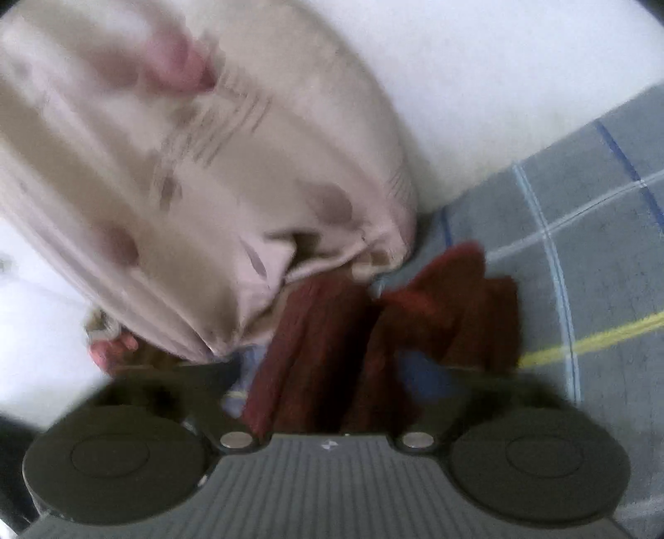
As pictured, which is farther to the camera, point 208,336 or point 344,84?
point 208,336

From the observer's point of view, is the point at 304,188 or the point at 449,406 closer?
the point at 449,406

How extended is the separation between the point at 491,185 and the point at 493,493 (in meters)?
0.319

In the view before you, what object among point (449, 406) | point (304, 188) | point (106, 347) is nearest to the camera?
point (449, 406)

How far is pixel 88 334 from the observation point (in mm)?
1164

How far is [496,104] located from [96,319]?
161.5cm

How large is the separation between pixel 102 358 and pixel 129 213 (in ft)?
3.319

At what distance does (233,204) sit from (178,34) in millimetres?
244

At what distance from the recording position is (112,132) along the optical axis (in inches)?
16.42

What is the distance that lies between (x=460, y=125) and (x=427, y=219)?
12.6 centimetres

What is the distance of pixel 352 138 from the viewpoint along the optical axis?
0.966 ft

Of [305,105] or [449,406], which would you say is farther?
[305,105]

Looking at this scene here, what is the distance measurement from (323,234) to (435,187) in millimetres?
188

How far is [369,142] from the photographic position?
0.970ft

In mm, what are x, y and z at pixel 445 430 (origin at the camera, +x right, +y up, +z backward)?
(28, -36, -61)

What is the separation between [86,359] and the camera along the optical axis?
1.349 meters

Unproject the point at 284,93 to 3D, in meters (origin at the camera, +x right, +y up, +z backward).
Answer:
(-0.043, 0.187, -0.276)

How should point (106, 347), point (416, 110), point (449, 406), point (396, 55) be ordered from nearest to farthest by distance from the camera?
1. point (449, 406)
2. point (396, 55)
3. point (416, 110)
4. point (106, 347)

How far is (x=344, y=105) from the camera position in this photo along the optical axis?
274 millimetres

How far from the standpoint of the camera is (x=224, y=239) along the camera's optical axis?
60.4 cm

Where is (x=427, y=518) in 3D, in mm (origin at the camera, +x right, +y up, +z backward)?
(17, -41, -38)

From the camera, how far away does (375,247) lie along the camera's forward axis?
0.408m

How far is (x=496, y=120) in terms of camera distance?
0.255m
